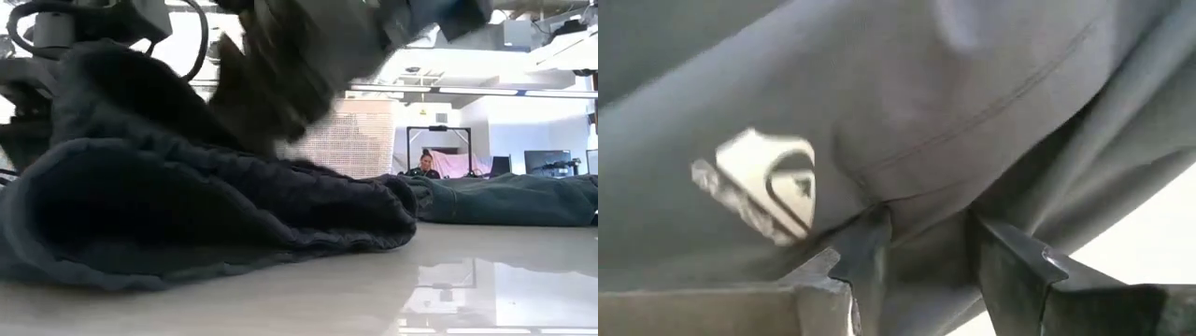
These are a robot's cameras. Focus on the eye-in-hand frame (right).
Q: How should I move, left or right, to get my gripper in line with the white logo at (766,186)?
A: left
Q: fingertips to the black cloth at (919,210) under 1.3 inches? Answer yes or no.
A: Yes
